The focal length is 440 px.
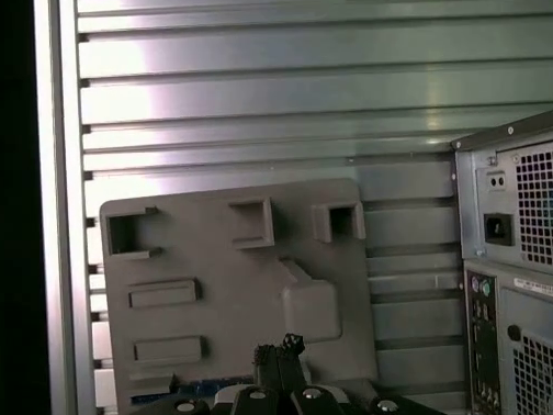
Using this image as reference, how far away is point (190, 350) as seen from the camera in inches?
13.71

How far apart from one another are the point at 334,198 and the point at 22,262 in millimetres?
1027

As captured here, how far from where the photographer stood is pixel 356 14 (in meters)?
0.375

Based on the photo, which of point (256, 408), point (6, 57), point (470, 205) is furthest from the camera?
point (6, 57)

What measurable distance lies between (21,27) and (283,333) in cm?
115.3

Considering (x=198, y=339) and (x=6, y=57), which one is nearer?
(x=198, y=339)

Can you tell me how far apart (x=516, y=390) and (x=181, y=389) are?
243mm

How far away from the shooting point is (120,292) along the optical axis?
13.89 inches

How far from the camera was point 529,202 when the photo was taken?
0.307 meters

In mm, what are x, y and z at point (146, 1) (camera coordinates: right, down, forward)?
(-112, -177, 360)

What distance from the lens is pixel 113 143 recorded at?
359 millimetres

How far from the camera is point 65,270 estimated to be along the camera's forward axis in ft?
1.171

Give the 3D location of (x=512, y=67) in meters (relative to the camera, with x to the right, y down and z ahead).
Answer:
(0.207, -0.123, 0.389)

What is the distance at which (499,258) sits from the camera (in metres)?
0.346

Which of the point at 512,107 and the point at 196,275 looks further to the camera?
the point at 512,107

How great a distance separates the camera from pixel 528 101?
39.0 centimetres

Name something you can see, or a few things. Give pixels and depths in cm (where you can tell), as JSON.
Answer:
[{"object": "grey fixture block", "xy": [217, 255], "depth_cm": 35.9}, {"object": "bluish glint", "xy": [211, 388]}]

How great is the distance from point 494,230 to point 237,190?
207 mm
